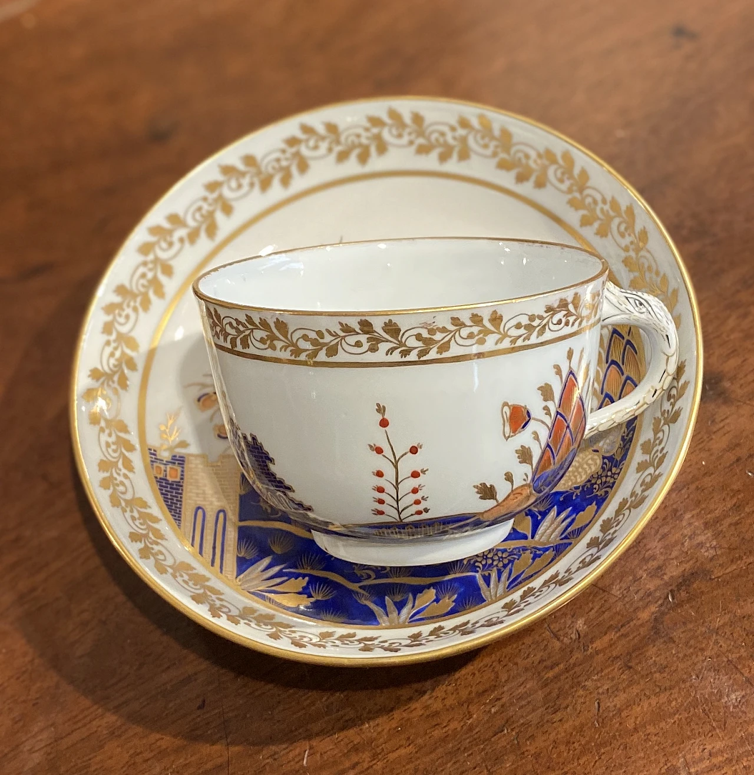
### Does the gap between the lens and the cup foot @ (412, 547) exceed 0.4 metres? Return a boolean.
False

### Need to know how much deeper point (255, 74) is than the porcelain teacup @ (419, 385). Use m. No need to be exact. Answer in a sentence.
The depth gap between the porcelain teacup @ (419, 385) and the farther point (255, 74) is 0.09 metres.

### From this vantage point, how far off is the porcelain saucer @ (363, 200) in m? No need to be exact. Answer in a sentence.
The porcelain saucer @ (363, 200) has a depth from the camera of 0.24 metres.

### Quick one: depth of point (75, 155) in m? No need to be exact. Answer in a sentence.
Along the camera's viewing axis, point (75, 155) is 0.28 metres out.

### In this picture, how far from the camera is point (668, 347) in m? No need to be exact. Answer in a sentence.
Point (668, 347) lies at roughly 0.20 metres from the camera.

